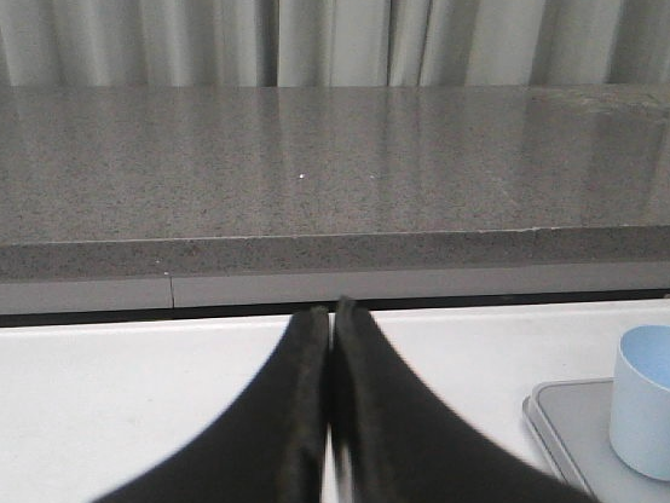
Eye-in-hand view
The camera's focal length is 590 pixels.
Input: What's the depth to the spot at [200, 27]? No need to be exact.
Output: 109 centimeters
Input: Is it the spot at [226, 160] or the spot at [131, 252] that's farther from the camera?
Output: the spot at [226, 160]
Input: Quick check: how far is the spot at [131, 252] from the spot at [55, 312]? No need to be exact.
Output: 11 centimeters
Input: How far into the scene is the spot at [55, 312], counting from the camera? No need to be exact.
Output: 61 centimeters
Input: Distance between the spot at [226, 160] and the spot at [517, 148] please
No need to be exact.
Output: 40 centimeters
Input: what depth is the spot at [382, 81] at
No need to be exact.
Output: 115 centimeters
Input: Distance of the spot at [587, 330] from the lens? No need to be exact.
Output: 62 centimeters
